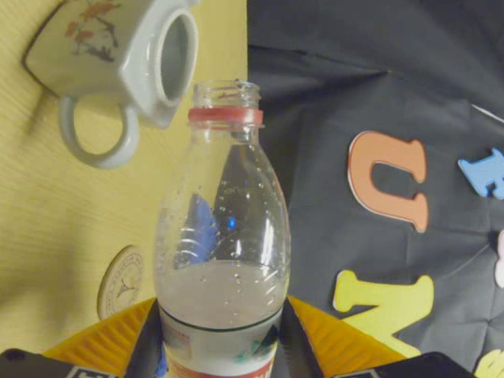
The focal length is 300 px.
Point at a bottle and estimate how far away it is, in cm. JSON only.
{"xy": [221, 250], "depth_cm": 10.7}
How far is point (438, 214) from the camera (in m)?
0.699
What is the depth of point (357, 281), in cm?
59.5
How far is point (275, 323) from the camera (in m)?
0.116
